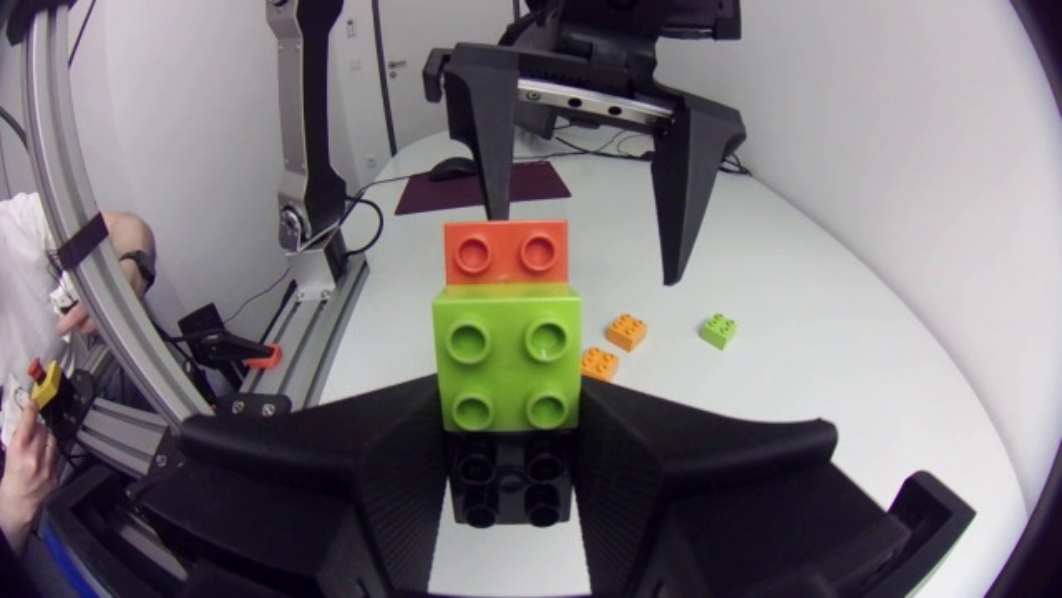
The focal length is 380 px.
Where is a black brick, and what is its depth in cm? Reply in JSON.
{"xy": [505, 474], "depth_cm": 8.8}
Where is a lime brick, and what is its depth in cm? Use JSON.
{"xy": [505, 359], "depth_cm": 8.5}
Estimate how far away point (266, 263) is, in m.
1.490
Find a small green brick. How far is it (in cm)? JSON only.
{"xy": [716, 329], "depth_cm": 37.1}
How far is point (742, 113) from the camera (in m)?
0.838
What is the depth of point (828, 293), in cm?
43.0
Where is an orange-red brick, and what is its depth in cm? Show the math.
Position in the image: (505, 254)
Edges: (443, 254), (566, 251)
Span in the image = √((566 - 443)² + (254 - 251)²) = 123 px
Physical span ≈ 3.2 cm
Distance from the camera = focal length × physical span / span in the image = 380 × 3.2 / 123 = 9.9 cm
